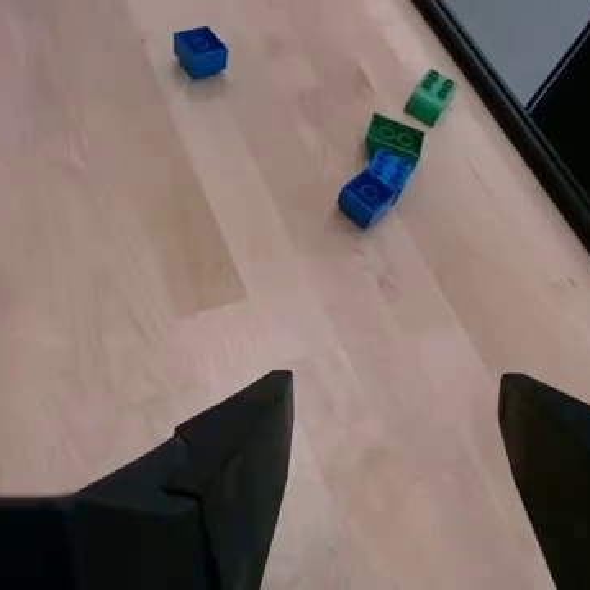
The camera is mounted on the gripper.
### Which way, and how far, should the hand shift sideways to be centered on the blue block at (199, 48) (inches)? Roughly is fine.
left by 5 inches

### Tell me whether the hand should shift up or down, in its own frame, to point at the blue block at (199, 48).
up

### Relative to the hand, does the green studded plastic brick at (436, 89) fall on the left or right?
right

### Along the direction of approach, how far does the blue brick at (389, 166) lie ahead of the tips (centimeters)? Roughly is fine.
34 centimeters

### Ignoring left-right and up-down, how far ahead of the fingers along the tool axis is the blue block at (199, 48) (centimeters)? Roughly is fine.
37 centimeters

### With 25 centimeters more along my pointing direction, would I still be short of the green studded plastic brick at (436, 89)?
yes

